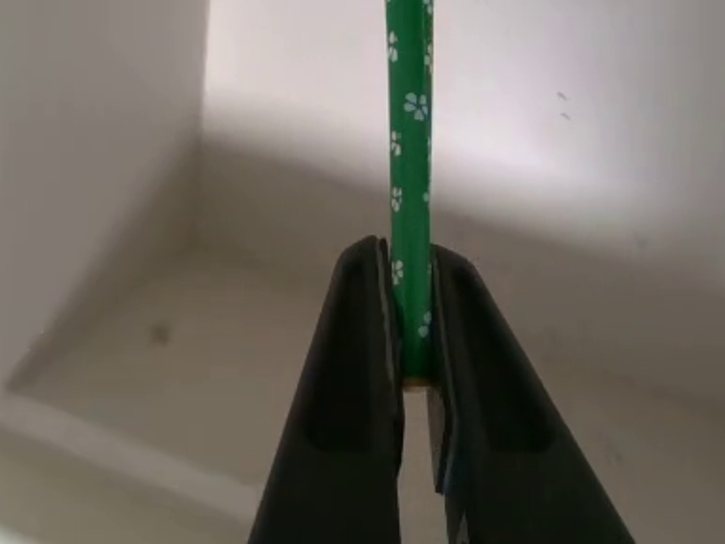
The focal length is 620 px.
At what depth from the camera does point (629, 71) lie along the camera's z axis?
0.24m

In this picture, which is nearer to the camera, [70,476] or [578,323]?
[70,476]

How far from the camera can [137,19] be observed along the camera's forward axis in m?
0.22

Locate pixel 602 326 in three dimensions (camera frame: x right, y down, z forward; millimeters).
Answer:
(111, 25, 287)

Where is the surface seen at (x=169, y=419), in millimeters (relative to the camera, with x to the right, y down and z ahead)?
(-68, 52, 218)

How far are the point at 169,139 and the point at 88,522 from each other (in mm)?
154

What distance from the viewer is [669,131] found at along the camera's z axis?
0.795ft

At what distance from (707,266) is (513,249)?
80 mm

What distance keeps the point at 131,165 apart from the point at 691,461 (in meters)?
0.25

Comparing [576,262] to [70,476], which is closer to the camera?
[70,476]

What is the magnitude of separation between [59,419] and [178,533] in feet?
0.19

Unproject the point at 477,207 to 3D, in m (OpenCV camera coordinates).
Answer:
(0.051, -0.029, 0.276)

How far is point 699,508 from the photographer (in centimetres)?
22.8

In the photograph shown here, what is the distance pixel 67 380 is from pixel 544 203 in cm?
20.2

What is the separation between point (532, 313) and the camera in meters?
0.29

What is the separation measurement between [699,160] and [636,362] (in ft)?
0.32

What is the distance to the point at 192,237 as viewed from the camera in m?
0.31

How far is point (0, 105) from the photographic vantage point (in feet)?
0.57

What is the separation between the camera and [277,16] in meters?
0.26

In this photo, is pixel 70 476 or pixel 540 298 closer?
pixel 70 476

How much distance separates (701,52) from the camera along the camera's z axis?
0.748ft
